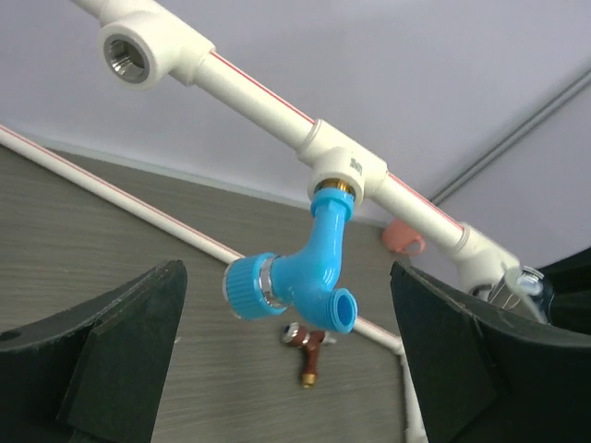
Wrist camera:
The surface at (x=265, y=312) sits 201 mm from the camera.
In the comparison between the surface at (x=275, y=79) and the surface at (x=487, y=290), the closer to the camera is the surface at (x=487, y=290).
Relative to the camera, the surface at (x=162, y=429) sits at a depth of 437 mm.
In this image, the depth of the surface at (x=231, y=382) is roughly 519 mm.
The real-world distance between the surface at (x=189, y=234) and the surface at (x=487, y=290) is approximately 470 mm.
Looking at the surface at (x=189, y=234) and the surface at (x=290, y=198), the one further back is the surface at (x=290, y=198).
